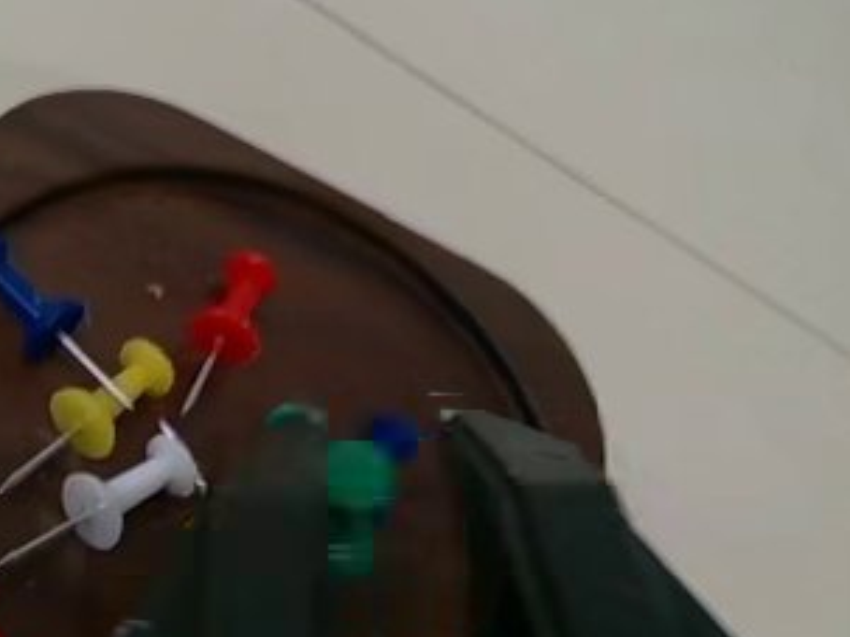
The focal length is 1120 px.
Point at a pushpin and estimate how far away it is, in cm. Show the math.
Pixel: (223, 335)
Endpoints: (188, 326), (260, 341)
Size in pixels = √((260 − 188)² + (341 − 326)²) = 74 px
Real size ≈ 1.0 cm
Distance from the camera = focal length × real size ÷ size in pixels = 1120 × 1.0 ÷ 74 = 15.1 cm
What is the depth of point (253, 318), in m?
0.165
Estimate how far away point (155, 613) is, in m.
0.072
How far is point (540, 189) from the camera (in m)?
0.236
